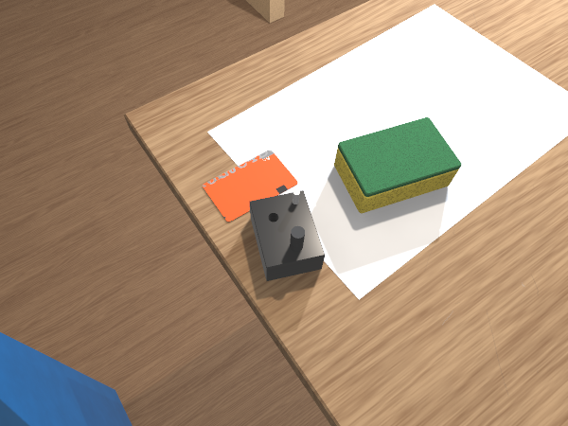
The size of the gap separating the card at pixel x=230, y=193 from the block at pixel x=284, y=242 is 0.7 cm.
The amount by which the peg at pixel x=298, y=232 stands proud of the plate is 2.6 cm.
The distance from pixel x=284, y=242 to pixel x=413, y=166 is 14.8 cm.
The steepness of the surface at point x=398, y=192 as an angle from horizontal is 89 deg.
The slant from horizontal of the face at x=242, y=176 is 0 deg.
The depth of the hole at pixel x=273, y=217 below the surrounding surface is 1.3 cm.
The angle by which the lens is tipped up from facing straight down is 31 deg.
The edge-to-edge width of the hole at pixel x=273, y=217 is 1.0 cm.
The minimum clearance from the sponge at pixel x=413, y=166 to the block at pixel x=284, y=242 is 5.1 cm.
